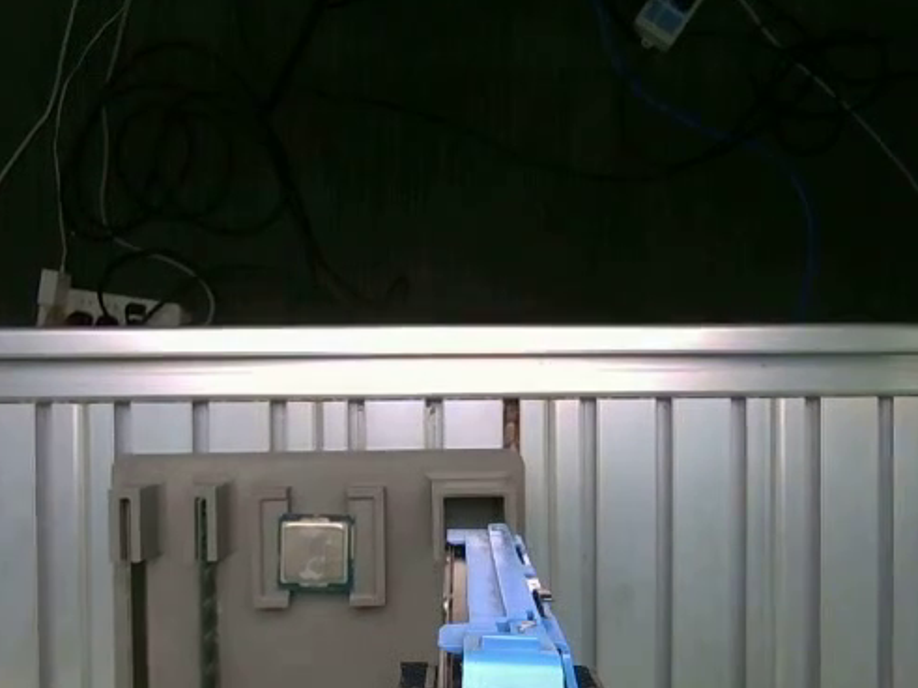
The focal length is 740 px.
### With the camera turning rightward, would whatever is at the centre of the current view leave the shot earlier or later than the chip at pixel x=315, y=550?
later

### If the chip at pixel x=315, y=550 were knocked directly away from the disk, would it slide toward the left or right edge of the picture?
left

